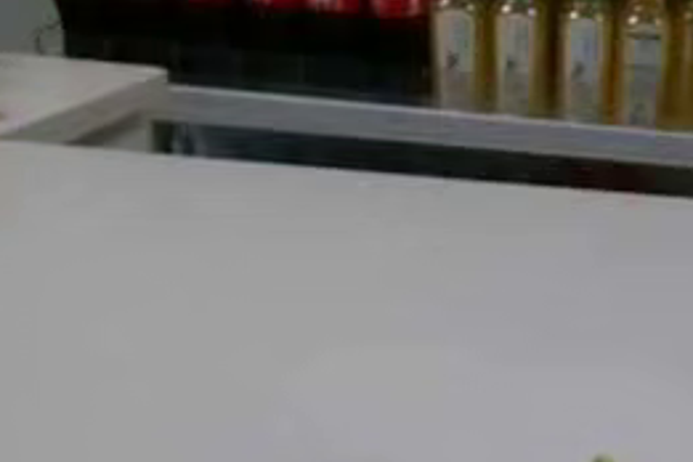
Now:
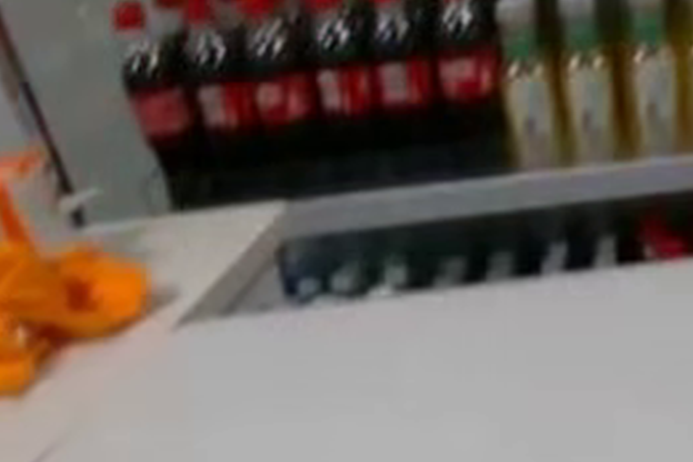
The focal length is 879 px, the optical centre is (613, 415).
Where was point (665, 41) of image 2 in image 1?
[602, 5]
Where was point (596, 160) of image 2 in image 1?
[513, 111]
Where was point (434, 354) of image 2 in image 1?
[232, 209]
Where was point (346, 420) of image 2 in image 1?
[107, 246]
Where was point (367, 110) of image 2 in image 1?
[288, 7]
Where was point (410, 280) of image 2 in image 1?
hidden
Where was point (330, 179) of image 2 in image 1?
[238, 70]
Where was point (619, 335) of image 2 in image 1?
[428, 228]
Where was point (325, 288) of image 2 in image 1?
hidden
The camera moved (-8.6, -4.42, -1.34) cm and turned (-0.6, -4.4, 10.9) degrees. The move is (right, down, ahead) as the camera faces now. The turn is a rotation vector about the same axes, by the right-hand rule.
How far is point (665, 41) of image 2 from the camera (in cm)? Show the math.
In image 1: (602, 5)
Lens distortion: small
Without the rotation = (602, 5) rotated by (0.6, 4.4, -10.9) degrees = (591, -3)
Disparity in x = 591 - 665 = -74 px
Pixels from centre = 591 - 613 = -22 px
Depth = (focal length * move right - pixels from centre * move ahead) / disparity = (879 * (-8.6) - (-22) * (-1.34)) / (-74) = (-7559.4 - 29.48) / (-74) = -7588.88 / (-74) = 102.6 cm
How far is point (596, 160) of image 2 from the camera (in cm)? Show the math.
In image 1: (513, 111)
Lens distortion: small
Without the rotation = (513, 111) rotated by (0.6, 4.4, -10.9) degrees = (524, 121)
Disparity in x = 524 - 596 = -72 px
Pixels from centre = 524 - 613 = -89 px
Depth = (focal length * move right - pixels from centre * move ahead) / disparity = (879 * (-8.6) - (-89) * (-1.34)) / (-72) = (-7559.4 - 119.26) / (-72) = -7678.66 / (-72) = 106.6 cm
